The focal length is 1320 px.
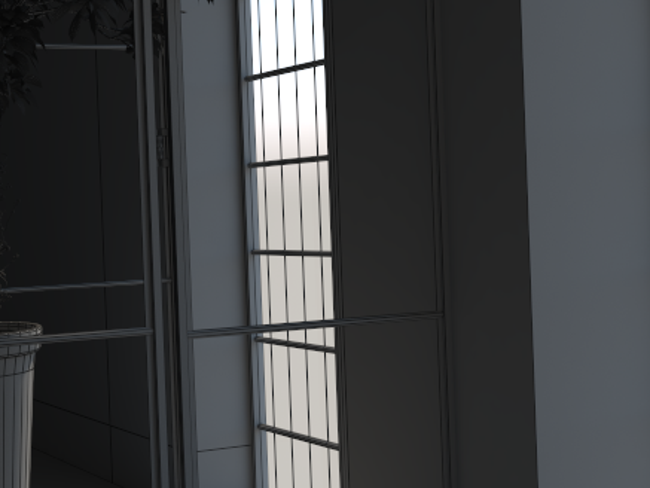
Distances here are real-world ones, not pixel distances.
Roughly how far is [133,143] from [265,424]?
1579mm

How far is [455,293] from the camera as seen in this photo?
414 centimetres

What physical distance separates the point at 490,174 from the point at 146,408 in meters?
3.23

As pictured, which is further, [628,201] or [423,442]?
[423,442]

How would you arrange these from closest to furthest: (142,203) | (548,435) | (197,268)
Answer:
(142,203), (548,435), (197,268)

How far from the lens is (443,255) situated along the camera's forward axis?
415cm

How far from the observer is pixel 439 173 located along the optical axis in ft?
13.6

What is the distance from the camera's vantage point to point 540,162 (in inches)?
152

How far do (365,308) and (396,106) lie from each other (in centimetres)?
71

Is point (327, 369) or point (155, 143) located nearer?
point (155, 143)

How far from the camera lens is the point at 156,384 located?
3.64m

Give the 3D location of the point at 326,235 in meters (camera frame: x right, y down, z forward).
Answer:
(0.00, -0.04, 5.84)

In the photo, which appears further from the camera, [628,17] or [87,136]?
[87,136]

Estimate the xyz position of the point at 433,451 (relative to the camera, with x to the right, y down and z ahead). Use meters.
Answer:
(0.34, 0.66, 4.28)

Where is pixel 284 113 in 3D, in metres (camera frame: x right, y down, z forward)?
(-0.19, -0.60, 6.10)

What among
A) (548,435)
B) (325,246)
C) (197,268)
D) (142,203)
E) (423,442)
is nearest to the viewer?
(142,203)

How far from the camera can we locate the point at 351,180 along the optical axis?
4603 mm

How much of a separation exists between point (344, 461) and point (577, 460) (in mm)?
1940

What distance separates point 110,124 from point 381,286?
290 cm

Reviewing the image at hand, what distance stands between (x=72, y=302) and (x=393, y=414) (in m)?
3.53

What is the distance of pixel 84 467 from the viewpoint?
295 inches

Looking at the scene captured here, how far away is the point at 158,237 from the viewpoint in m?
3.64

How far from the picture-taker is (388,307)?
14.6ft
